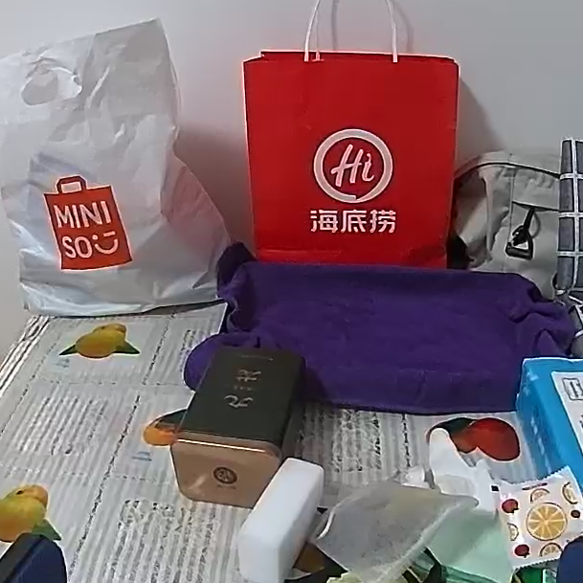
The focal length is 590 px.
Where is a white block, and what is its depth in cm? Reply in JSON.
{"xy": [280, 535], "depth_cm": 35.6}
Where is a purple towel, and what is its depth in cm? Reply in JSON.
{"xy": [391, 334], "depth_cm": 62.0}
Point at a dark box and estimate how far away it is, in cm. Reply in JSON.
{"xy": [237, 425], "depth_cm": 42.1}
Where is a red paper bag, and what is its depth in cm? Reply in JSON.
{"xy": [352, 157], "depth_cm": 60.5}
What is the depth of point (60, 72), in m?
0.462
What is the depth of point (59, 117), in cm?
48.8
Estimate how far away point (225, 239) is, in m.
0.676
